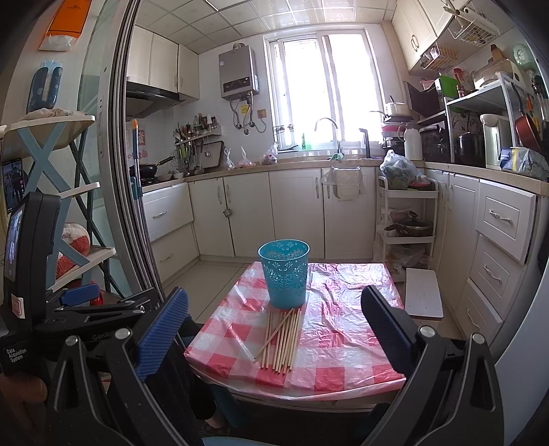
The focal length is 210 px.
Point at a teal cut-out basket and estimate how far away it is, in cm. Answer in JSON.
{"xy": [281, 278], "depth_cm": 49.5}
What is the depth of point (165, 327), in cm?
8.2
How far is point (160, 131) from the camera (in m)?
1.86
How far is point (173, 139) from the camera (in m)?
1.95
